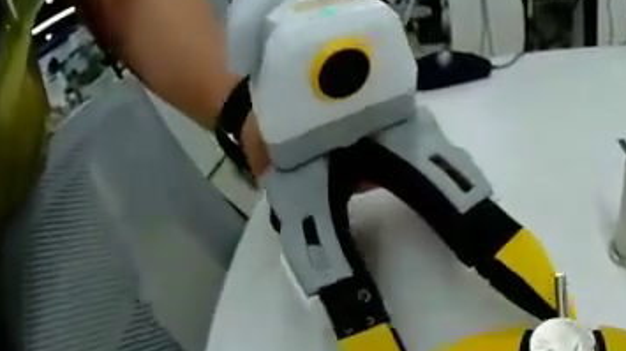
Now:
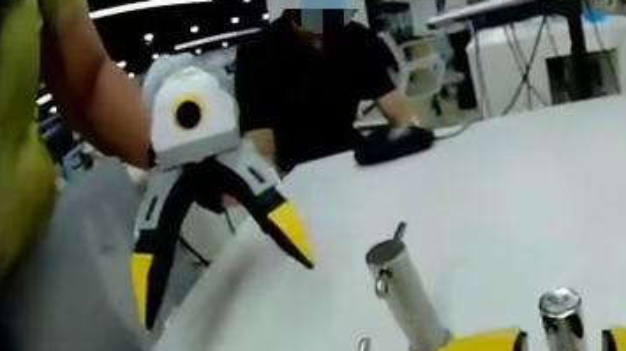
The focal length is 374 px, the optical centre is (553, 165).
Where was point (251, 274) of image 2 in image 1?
hidden
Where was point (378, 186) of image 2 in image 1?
[450, 111]
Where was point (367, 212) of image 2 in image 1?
[457, 136]
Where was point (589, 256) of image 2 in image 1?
out of view
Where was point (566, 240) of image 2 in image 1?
out of view
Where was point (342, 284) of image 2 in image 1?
hidden
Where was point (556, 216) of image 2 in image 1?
out of view
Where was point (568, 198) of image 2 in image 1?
out of view
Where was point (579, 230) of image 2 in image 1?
out of view
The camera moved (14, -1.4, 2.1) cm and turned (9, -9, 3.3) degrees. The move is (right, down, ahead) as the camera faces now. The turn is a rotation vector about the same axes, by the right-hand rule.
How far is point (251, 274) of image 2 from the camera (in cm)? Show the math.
Match in image 1: hidden, so can't triangulate
Depth ~ 23.4 cm
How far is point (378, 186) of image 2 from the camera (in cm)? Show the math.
Match in image 1: (450, 111)
Lens distortion: too large to triangulate
Depth ~ 36.9 cm
